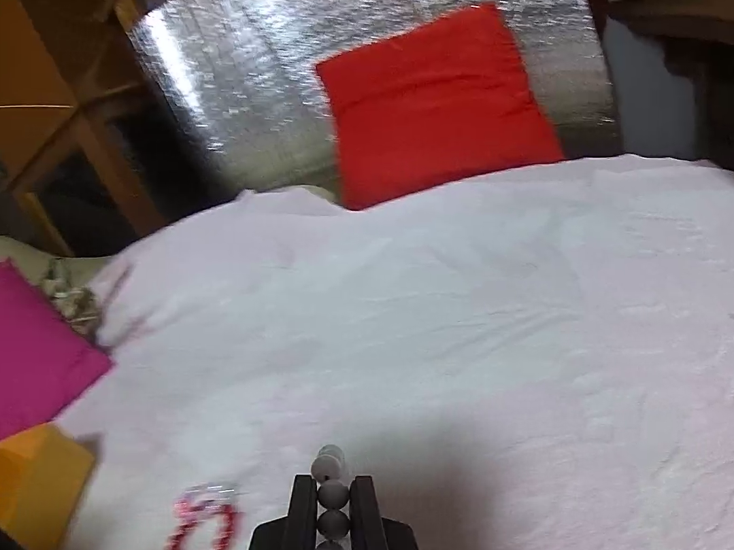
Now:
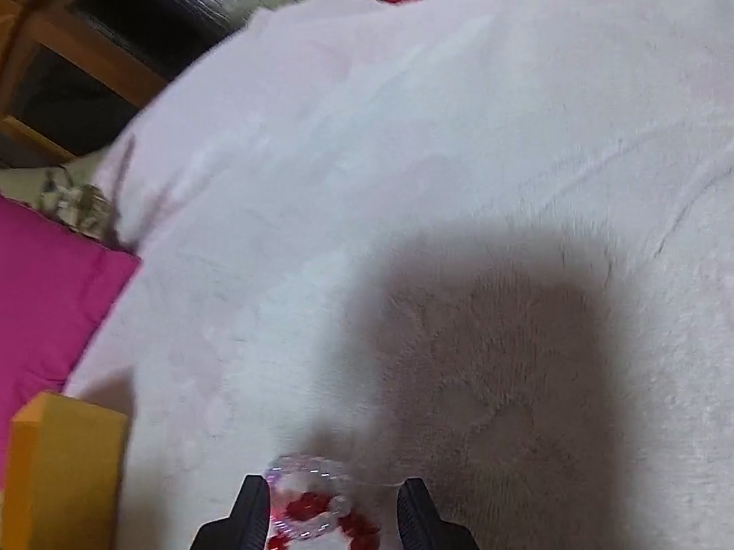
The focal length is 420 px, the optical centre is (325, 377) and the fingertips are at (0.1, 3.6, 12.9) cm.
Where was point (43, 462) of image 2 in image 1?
[31, 476]
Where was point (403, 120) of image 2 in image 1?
[305, 312]
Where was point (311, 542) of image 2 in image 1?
[201, 525]
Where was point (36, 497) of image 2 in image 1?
[17, 504]
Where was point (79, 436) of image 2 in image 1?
[59, 464]
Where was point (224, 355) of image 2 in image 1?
[171, 432]
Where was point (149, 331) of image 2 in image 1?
[113, 413]
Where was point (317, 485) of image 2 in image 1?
[213, 496]
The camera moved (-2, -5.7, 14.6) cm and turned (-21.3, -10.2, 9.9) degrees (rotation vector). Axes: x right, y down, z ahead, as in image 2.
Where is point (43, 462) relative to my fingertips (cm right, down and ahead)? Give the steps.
In image 1: (31, 476)
Lens distortion: too large to triangulate
Depth by eye ≈ 21.2 cm
Right of the camera ≈ -17.4 cm
Down from the camera ≈ 5.2 cm
From the fingertips = (right, down, depth) − fingertips = (-17.4, 5.2, 21.2) − (0.1, 3.6, 12.9) = (-17.5, 1.6, 8.3) cm
Between the fingers? no
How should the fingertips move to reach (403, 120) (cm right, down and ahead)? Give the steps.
In image 1: (305, 312)
Lens distortion: too large to triangulate
Depth by eye ≈ 20.8 cm
Right of the camera ≈ 4.5 cm
Down from the camera ≈ -15.0 cm
From the fingertips = (right, down, depth) − fingertips = (4.5, -15.0, 20.8) − (0.1, 3.6, 12.9) = (4.4, -18.6, 7.9) cm
Between the fingers? no
